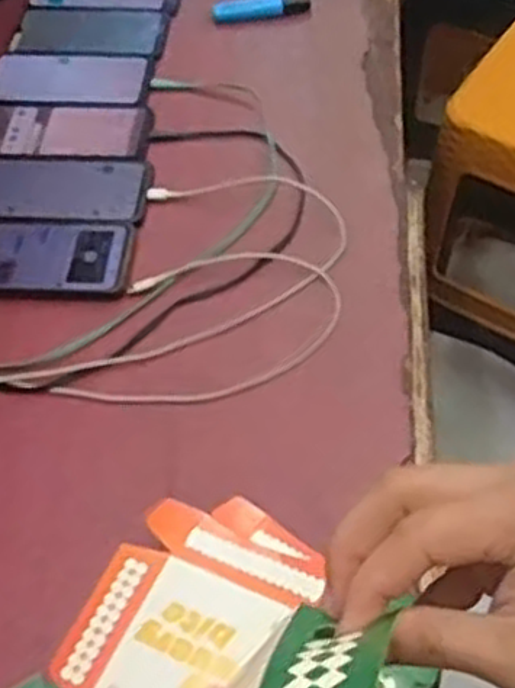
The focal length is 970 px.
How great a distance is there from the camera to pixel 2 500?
2.400ft

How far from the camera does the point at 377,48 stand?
39.02 inches

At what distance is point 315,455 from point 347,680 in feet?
1.562

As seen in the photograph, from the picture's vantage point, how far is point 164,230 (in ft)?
2.833

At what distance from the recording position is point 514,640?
282 millimetres

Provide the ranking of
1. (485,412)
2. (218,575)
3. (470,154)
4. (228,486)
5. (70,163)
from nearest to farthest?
(218,575) < (228,486) < (70,163) < (470,154) < (485,412)

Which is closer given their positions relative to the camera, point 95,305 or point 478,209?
point 95,305

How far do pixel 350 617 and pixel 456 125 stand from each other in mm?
1061

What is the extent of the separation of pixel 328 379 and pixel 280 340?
53 mm

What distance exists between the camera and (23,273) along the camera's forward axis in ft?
2.779

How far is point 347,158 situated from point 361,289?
17.4 cm

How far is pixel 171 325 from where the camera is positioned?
0.804 m

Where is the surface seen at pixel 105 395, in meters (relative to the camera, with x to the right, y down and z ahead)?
(-0.118, 0.039, 0.765)

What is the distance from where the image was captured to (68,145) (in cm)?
94.3

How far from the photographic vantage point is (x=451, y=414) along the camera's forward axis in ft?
5.081

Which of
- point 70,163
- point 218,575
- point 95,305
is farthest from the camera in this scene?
point 70,163

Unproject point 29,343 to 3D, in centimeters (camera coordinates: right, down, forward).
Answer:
(-18.7, -0.1, 81.1)

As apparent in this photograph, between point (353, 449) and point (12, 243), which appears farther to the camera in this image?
point (12, 243)

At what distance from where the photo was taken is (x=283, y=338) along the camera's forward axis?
0.788 metres

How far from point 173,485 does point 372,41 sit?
1.756 feet

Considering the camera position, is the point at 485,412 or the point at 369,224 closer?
the point at 369,224

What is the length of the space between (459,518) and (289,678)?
66mm

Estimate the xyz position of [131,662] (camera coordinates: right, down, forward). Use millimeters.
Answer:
(-78, 198, 627)
